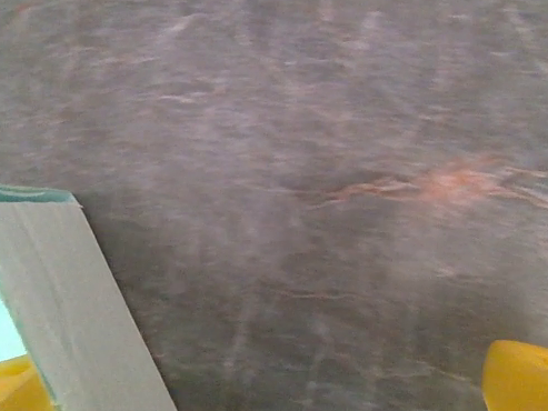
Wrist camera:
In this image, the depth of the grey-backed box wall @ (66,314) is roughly 89 millimetres.
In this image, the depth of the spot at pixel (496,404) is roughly 90 millimetres.
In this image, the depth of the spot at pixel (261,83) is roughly 111 millimetres.
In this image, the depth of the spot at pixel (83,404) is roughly 80 millimetres.
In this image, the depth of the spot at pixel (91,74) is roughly 117 millimetres.
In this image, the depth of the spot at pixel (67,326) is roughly 87 millimetres.
